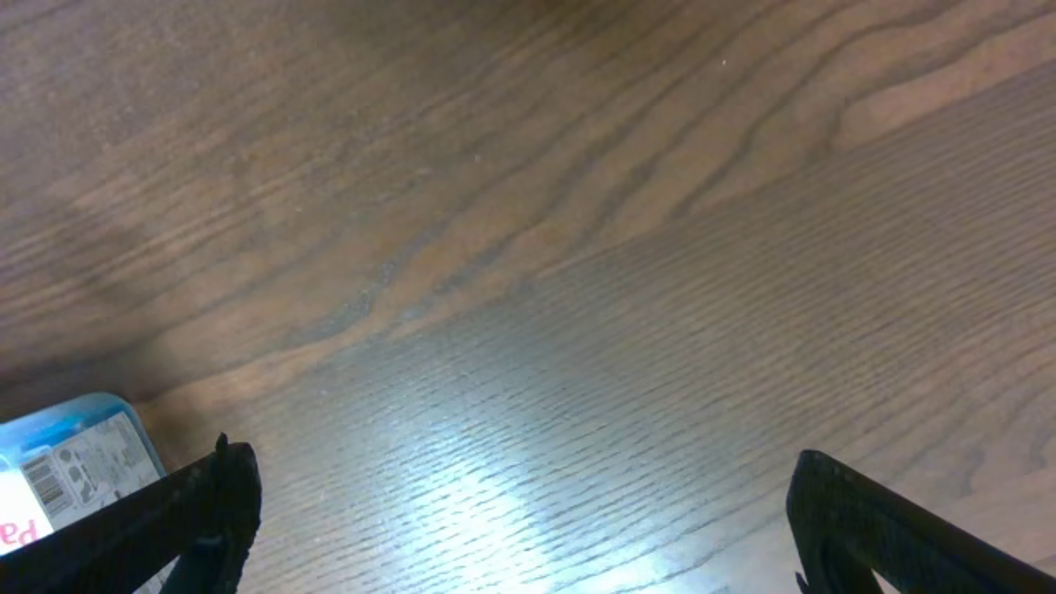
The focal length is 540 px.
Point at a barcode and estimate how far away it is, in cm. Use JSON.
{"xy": [38, 471], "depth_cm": 20.7}
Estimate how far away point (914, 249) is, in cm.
24.3
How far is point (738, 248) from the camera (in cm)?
24.5
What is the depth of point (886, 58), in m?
0.232
